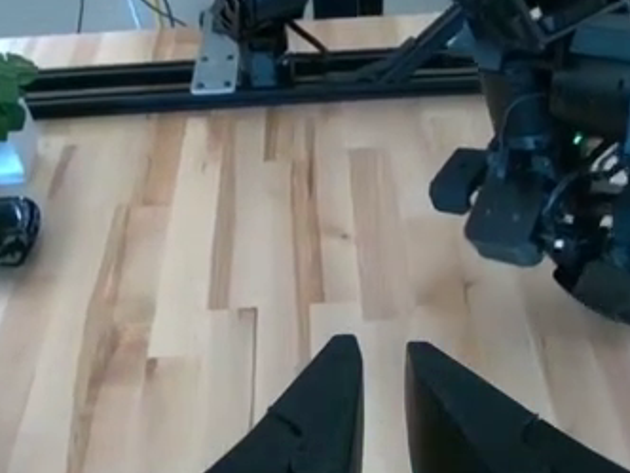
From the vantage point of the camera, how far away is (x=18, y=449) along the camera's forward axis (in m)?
0.445

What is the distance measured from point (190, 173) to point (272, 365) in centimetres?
24.5

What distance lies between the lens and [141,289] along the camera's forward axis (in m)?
0.538

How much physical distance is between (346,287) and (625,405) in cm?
23.3

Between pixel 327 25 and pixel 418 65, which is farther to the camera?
pixel 327 25

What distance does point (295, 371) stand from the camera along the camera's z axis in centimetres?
47.5

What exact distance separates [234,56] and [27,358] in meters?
0.410

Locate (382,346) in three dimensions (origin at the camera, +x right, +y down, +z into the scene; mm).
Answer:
(54, 88, 486)

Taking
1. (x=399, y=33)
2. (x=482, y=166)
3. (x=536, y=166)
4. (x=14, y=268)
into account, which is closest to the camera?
(x=536, y=166)

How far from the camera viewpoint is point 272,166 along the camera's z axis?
636 millimetres

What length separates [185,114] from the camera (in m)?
0.703

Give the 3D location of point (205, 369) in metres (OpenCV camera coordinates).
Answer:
(-0.085, 0.104, 0.481)

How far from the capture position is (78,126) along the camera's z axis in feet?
2.294

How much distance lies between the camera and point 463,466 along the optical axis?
0.231 feet

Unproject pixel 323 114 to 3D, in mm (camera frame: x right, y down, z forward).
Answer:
(10, -134, 687)

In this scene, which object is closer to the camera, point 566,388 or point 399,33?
point 566,388

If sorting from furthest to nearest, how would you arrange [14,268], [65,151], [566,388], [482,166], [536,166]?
[65,151]
[14,268]
[482,166]
[566,388]
[536,166]

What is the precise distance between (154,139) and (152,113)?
48 mm

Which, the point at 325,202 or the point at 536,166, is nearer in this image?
the point at 536,166

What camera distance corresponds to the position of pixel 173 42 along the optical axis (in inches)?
31.06

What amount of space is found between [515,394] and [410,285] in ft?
0.409

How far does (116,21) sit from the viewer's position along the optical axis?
2483mm

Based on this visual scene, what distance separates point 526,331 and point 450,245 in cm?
10.5
